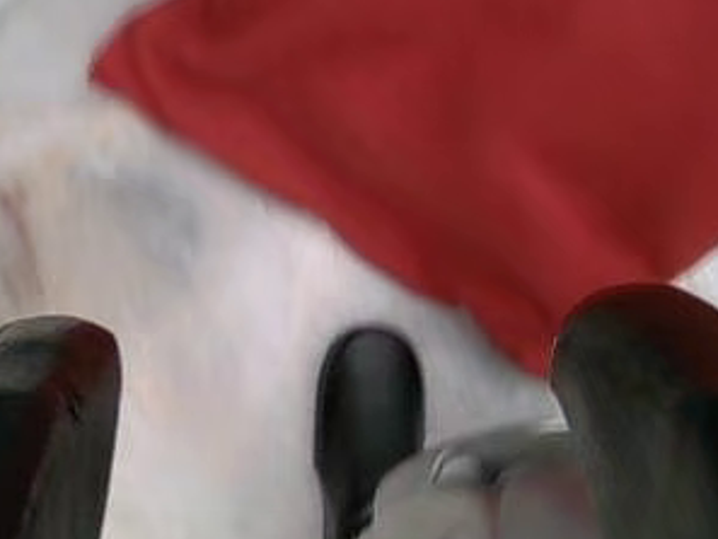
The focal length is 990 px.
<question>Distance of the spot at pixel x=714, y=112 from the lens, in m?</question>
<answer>About 0.375 m from the camera.</answer>
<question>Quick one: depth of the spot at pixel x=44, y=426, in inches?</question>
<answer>Roughly 2.8 in.</answer>
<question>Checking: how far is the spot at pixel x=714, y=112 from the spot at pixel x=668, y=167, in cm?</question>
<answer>Roughly 3.2 cm in a straight line.</answer>
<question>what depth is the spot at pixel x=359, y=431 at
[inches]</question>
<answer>Somewhere near 22.4 in.</answer>
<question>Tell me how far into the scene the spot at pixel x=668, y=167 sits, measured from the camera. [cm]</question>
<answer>About 39.9 cm from the camera.</answer>
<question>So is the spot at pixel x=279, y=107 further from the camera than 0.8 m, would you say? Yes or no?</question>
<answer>No</answer>
